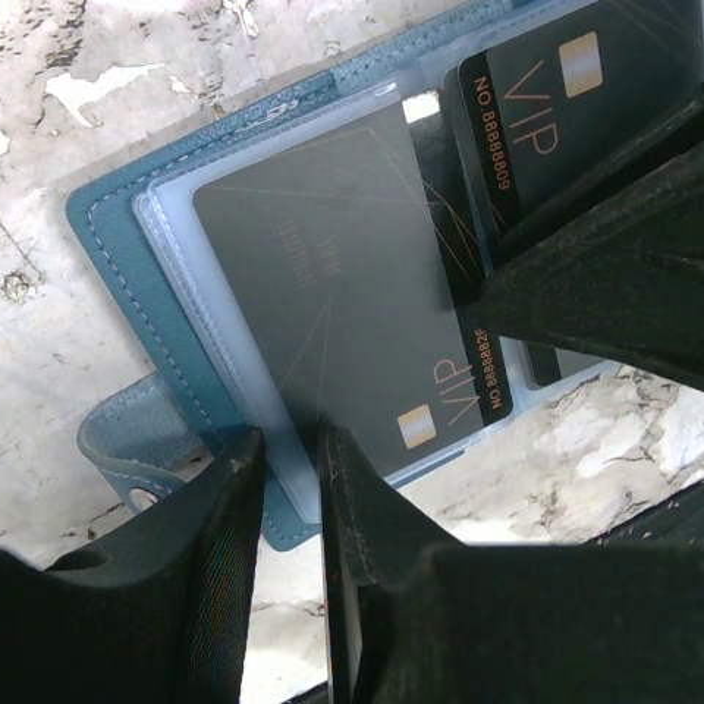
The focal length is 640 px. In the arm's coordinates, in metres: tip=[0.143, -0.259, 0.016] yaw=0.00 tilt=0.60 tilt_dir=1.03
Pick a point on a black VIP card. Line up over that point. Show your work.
Black VIP card: pixel (336, 223)
Spot straight below the gripper: (291, 439)
Offset right in the picture ≈ 0.010 m
Offset up in the picture ≈ 0.050 m
Picture right, in the arm's axes = (cos(yaw), sin(yaw)) = (cos(0.00), sin(0.00)) = (1.000, 0.000)
Picture up, in the arm's axes = (-sin(yaw), cos(yaw)) = (0.000, 1.000)
Move = offset right × picture right + offset up × picture up = 0.010 × (1.000, 0.000) + 0.050 × (0.000, 1.000) = (0.010, 0.050) m
Goal = tip + move = (0.143, -0.259) + (0.010, 0.050) = (0.153, -0.209) m
Length of the move = √(0.010² + 0.050²) = 0.051 m
Lined up to begin with (within 0.02 m)? 0.051 ≥ 0.02, so no
